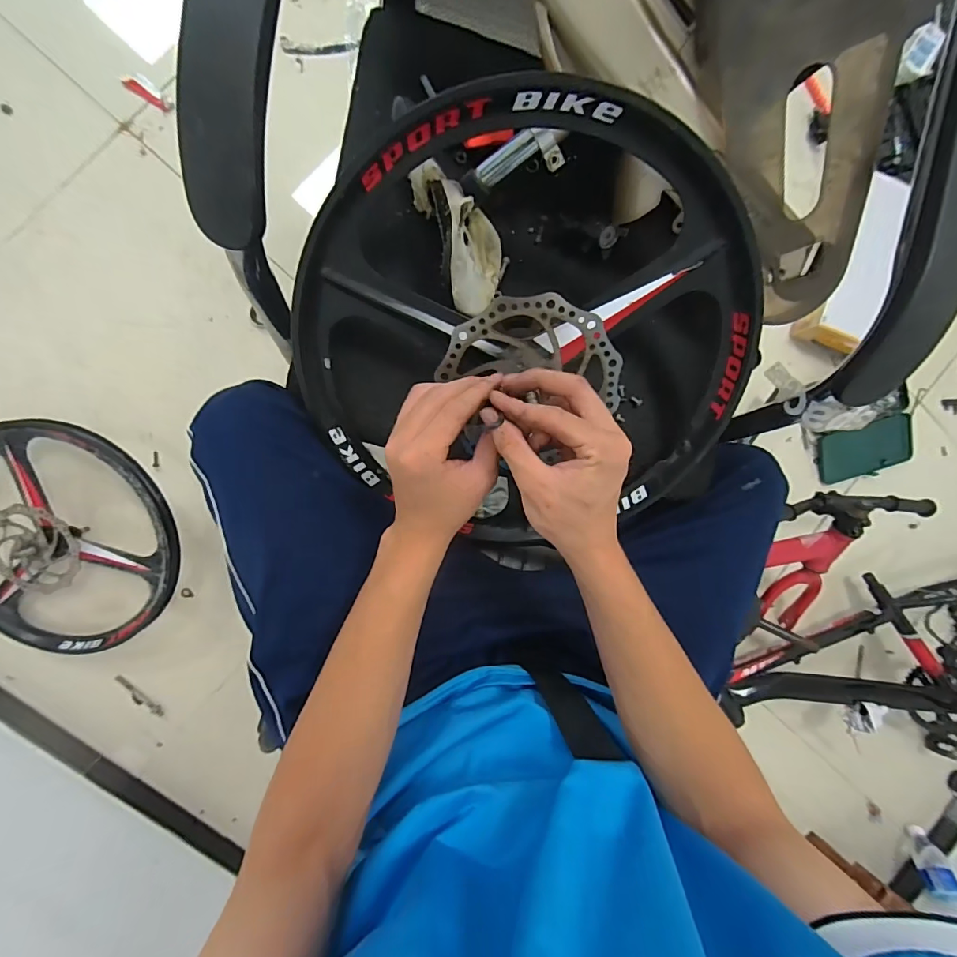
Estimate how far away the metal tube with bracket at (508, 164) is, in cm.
41.2
